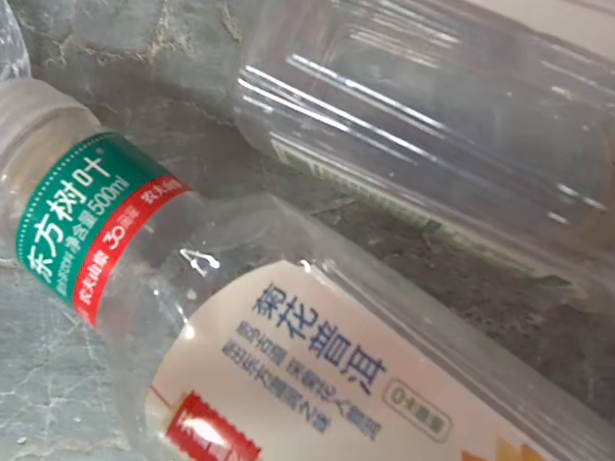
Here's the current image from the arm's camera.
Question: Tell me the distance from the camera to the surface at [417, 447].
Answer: approx. 114 millimeters

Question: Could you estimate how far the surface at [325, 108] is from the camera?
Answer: approx. 132 millimeters

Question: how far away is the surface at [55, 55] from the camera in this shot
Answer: approx. 198 millimeters

